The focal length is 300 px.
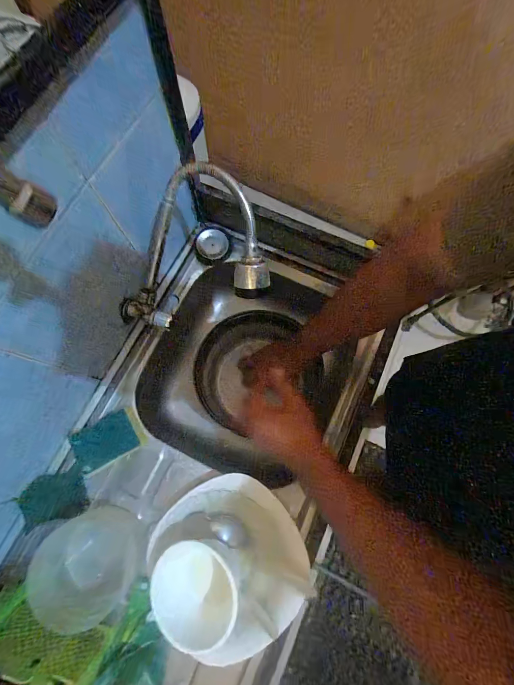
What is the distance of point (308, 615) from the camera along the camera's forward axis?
1.349 ft

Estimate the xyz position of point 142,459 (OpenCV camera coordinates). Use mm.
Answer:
(-195, 199, 512)

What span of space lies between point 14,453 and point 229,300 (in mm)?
465

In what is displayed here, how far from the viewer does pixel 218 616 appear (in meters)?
0.401

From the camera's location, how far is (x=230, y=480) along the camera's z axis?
18.64 inches

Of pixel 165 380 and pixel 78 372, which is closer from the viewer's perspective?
pixel 78 372

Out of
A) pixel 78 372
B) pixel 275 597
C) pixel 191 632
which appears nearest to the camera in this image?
pixel 191 632

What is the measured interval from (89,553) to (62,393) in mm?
244

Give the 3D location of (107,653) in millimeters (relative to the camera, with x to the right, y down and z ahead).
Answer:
(-199, 413, 399)

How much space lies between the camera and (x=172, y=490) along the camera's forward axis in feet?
1.632

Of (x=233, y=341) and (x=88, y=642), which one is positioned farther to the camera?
(x=233, y=341)

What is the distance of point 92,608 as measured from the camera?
416 millimetres

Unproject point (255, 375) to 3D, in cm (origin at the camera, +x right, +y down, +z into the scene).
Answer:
(-0.3, 6.7, 61.7)

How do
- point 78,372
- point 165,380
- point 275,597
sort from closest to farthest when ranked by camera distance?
point 275,597, point 78,372, point 165,380

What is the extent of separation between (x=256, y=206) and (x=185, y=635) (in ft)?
2.062

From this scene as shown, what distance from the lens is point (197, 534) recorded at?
0.452 metres

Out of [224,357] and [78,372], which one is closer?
[78,372]

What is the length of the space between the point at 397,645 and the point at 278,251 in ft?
2.013

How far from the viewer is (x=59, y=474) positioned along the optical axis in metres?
0.489

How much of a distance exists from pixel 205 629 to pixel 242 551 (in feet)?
0.312

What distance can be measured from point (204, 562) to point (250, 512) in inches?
3.62

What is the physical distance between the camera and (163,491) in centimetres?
49.9

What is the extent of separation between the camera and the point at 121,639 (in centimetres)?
41.8
